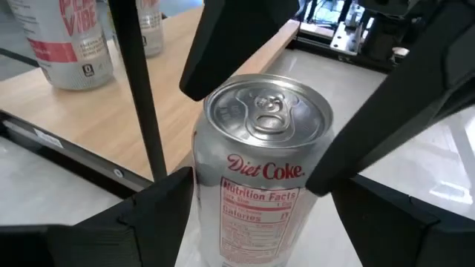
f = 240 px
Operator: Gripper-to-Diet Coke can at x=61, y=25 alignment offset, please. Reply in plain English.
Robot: Needs 14.6 centimeters left and 7.3 centimeters up to point at the Diet Coke can at x=61, y=25.
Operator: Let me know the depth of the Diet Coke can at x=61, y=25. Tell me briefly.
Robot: Close to 18.1 centimeters.
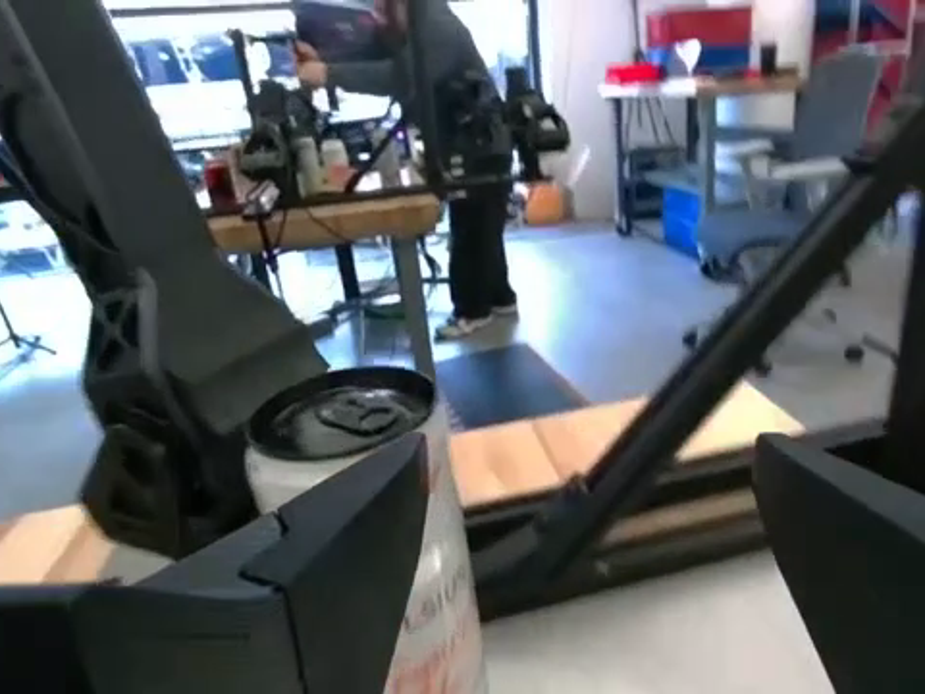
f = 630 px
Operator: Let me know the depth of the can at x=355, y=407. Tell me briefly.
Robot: Close to 17.2 centimeters.
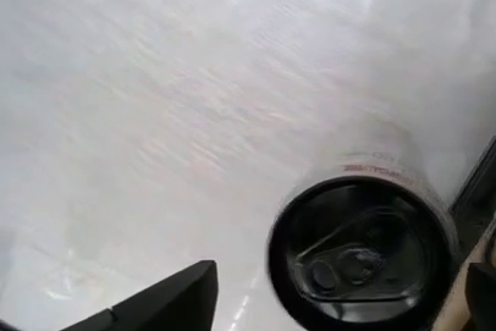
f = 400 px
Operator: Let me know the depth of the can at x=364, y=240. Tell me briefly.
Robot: Close to 11.4 centimeters.
